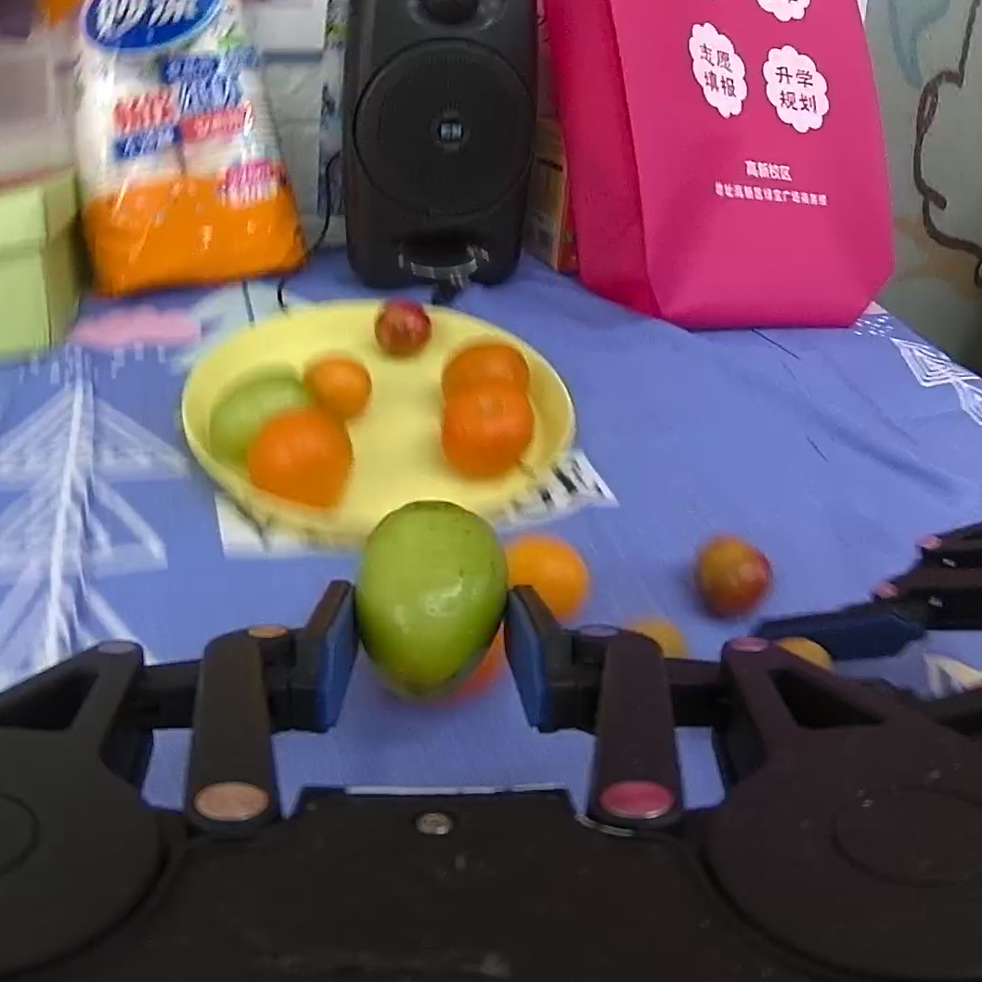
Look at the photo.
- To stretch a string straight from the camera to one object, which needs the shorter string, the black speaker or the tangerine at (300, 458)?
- The tangerine.
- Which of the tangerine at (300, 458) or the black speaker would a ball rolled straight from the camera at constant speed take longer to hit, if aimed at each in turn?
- The black speaker.
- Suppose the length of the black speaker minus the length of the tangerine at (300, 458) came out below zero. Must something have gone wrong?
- Yes.
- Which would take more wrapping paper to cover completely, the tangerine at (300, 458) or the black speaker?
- The black speaker.
